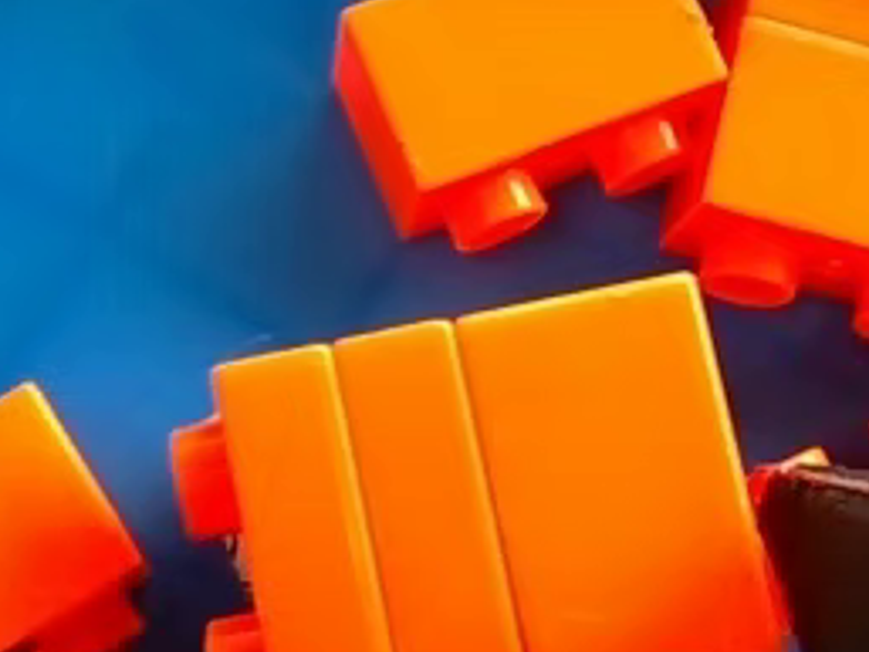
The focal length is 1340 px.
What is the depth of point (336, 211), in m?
0.13
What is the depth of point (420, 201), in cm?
12.1
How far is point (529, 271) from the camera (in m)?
0.13
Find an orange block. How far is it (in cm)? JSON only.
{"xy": [556, 59], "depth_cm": 12.0}
